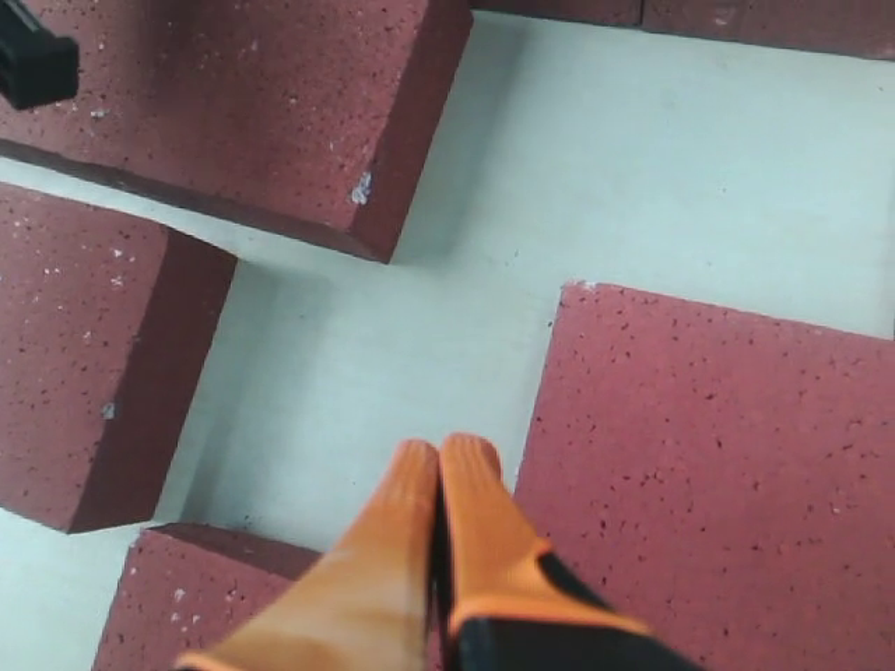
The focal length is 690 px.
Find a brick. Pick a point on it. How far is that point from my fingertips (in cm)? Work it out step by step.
Where the fingertips would meet: pixel (443, 489), depth ≈ 12.0 cm
Brick: pixel (113, 299), depth ≈ 26.9 cm
Forward = object depth − fingertip depth = 26.9 − 12.0 = 14.9 cm
Right of the fingertips ≈ -12.8 cm
Down from the fingertips ≈ -3.4 cm
Straight-line distance = √(forward² + right² + down²) = √(14.9² + (-12.8)² + (-3.4)²) = 19.9 cm
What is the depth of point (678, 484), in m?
0.208
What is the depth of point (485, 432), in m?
0.275
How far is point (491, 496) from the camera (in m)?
0.094
